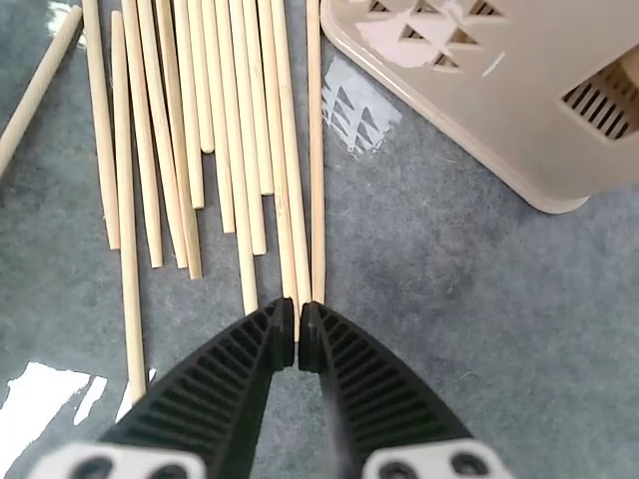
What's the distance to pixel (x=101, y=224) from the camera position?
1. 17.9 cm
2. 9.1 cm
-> 1. 17.9 cm
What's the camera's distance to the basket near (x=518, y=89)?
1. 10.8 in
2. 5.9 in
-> 2. 5.9 in
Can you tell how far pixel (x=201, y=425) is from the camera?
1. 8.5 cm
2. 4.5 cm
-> 1. 8.5 cm
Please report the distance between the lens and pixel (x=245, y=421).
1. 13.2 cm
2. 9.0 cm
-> 2. 9.0 cm
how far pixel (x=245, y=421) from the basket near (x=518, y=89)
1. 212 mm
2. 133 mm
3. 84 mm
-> 2. 133 mm
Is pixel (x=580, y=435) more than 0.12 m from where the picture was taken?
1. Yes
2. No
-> 1. Yes
